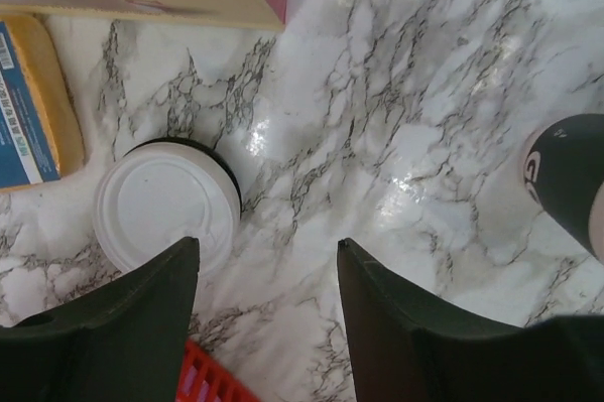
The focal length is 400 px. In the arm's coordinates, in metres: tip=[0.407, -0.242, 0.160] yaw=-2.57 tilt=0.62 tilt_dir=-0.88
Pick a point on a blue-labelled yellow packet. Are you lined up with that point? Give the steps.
Blue-labelled yellow packet: at (14, 97)
Going straight down, the gripper lands at: (292, 169)
Error right in the image ~ -0.173 m
Error up in the image ~ 0.053 m
Image right, in the arm's axes = (cos(yaw), sin(yaw)) = (cos(-2.57), sin(-2.57)) = (-0.841, -0.541)
Image up, in the arm's axes = (-sin(yaw), cos(yaw)) = (0.541, -0.841)
Move = error right * image right + error up * image up = -0.173 * (-0.841, -0.541) + 0.053 * (0.541, -0.841) = (0.174, 0.049) m
New position = tip + move = (0.407, -0.242) + (0.174, 0.049) = (0.581, -0.193) m
Length of the move = sqrt(0.174**2 + 0.049**2) = 0.181 m
Lined up (within 0.02 m)? 0.181 >= 0.02, so no
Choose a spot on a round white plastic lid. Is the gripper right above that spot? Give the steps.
Round white plastic lid: at (167, 217)
Going straight down, the gripper lands at: (292, 169)
Error right in the image ~ -0.081 m
Error up in the image ~ -0.025 m
Image right, in the arm's axes = (cos(yaw), sin(yaw)) = (cos(-2.57), sin(-2.57)) = (-0.841, -0.541)
Image up, in the arm's axes = (-sin(yaw), cos(yaw)) = (0.541, -0.841)
Move = error right * image right + error up * image up = -0.081 * (-0.841, -0.541) + (-0.025) * (0.541, -0.841) = (0.055, 0.065) m
New position = tip + move = (0.407, -0.242) + (0.055, 0.065) = (0.462, -0.177) m
Length of the move = sqrt(0.055**2 + 0.065**2) = 0.085 m
Lined up (within 0.02 m)? 0.085 >= 0.02, so no
